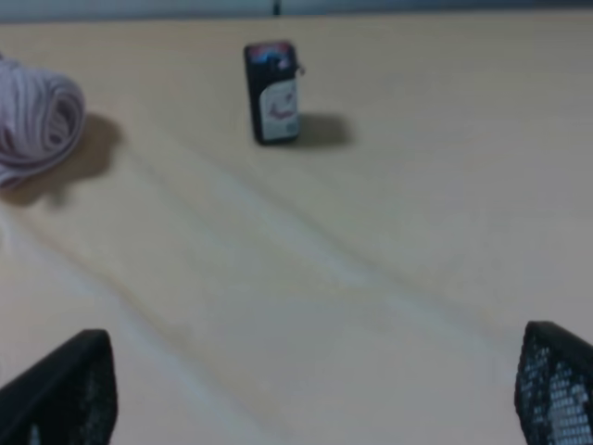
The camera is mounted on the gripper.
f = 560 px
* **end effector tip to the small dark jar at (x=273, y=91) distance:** 14.9 in
